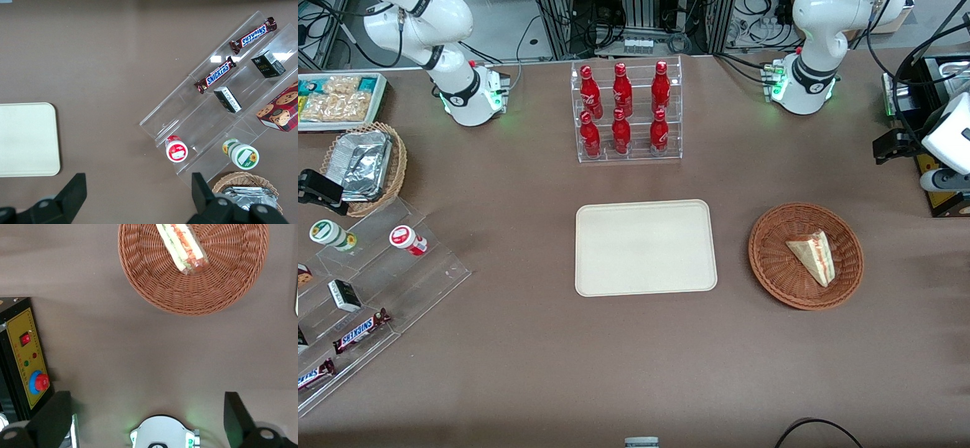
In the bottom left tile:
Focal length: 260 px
Prompt: Quick one: gripper-relative move to the sandwich @ column 179, row 238, all three components? A rough figure will do. Say it as you would aloud.
Response: Three centimetres right, then thirteen centimetres up, then thirty-three centimetres forward.

Prompt: The basket @ column 237, row 275 — how far ahead of the fingertips along the approach axis? A rough figure will do. Say it as you would aloud.
Response: Forty centimetres.

Prompt: Does pointing the jaws straight at the basket @ column 237, row 275 require an upward or a downward shift in the gripper camera image?
Response: Up.

Prompt: Tell me the sideways offset of the basket @ column 237, row 275 relative to the end effector. A rough figure will do. Say it as you would aloud.
Response: Sixteen centimetres right.

